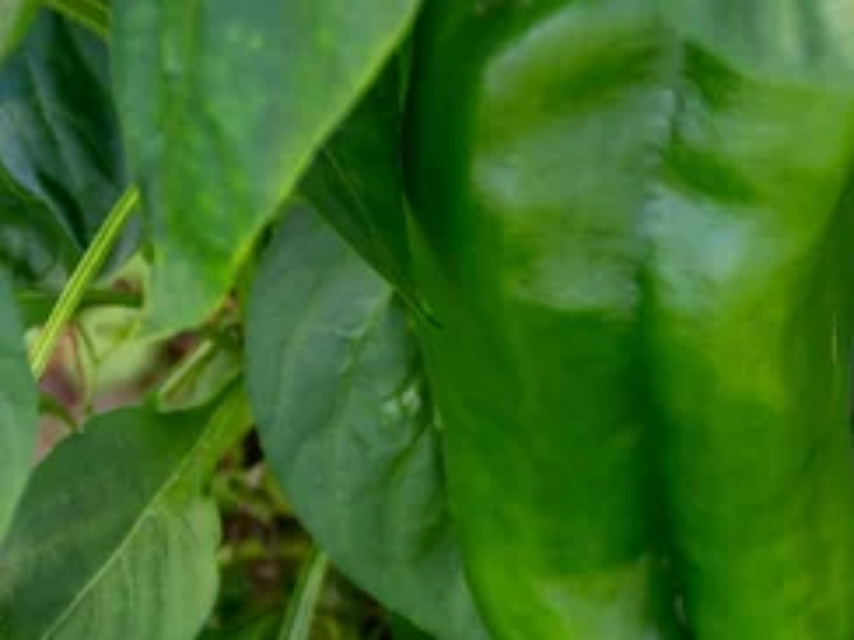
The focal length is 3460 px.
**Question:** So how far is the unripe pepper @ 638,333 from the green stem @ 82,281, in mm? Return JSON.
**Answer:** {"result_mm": 105}

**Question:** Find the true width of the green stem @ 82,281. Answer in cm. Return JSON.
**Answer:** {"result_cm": 0.3}

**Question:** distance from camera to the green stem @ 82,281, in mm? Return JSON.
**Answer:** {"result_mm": 575}

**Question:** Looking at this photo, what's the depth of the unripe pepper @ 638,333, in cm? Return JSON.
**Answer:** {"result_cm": 52.8}

